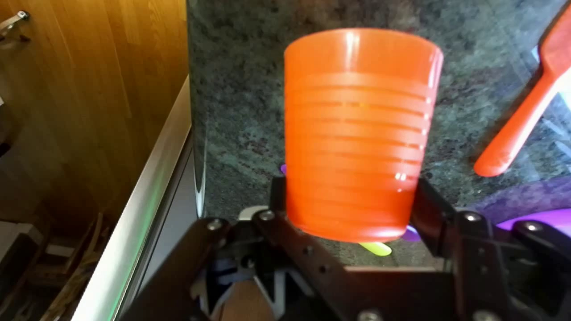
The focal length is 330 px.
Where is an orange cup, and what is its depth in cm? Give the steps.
Pixel: (357, 133)
Endpoints: (342, 241), (366, 28)
Apparent size = sqrt((366 - 342)**2 + (241 - 28)**2) = 214 px
Actual size ~ 8.4 cm
Distance = focal length * actual size / apparent size = 330 * 8.4 / 214 = 13.0 cm
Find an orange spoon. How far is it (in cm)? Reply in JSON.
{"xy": [513, 131], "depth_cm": 21.5}
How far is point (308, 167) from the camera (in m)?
0.140
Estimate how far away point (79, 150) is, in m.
1.916
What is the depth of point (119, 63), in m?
1.392
